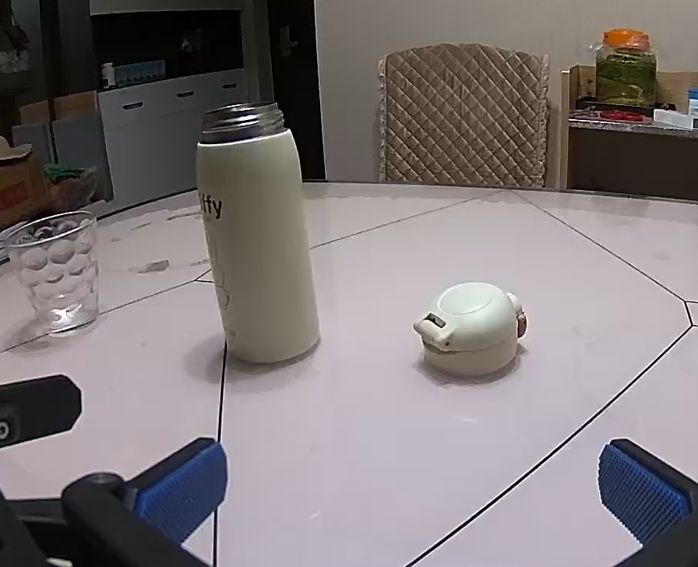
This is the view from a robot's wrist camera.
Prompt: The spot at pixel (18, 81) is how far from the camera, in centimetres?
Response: 214.5

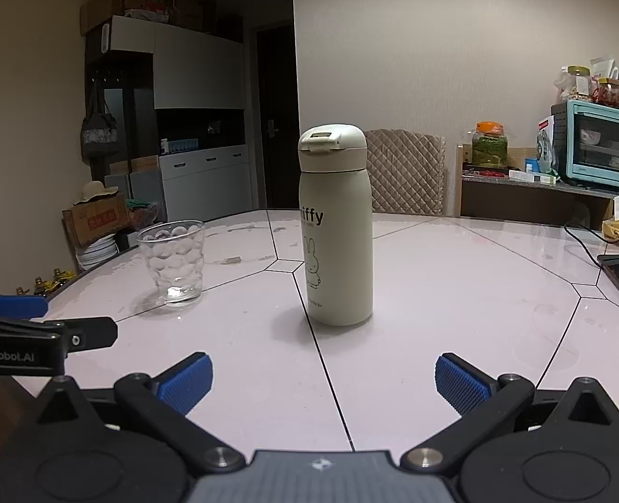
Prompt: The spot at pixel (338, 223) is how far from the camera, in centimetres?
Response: 29.9

